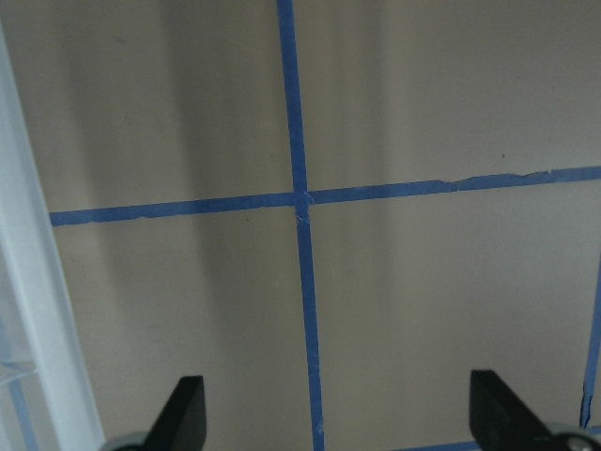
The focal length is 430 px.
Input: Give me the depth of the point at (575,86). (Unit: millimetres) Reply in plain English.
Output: The camera sees the point at (575,86) at a depth of 307 millimetres.
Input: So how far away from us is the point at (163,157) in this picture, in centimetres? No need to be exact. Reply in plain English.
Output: The camera is separated from the point at (163,157) by 30 centimetres.
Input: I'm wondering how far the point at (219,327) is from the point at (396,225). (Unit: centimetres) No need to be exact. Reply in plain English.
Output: From the point at (396,225) to the point at (219,327) it is 16 centimetres.
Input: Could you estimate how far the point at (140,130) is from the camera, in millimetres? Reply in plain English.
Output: Looking through the camera, the point at (140,130) is about 297 millimetres away.
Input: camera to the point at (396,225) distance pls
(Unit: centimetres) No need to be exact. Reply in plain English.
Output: Looking through the camera, the point at (396,225) is about 33 centimetres away.
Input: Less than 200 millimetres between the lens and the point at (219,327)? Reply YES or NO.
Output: NO
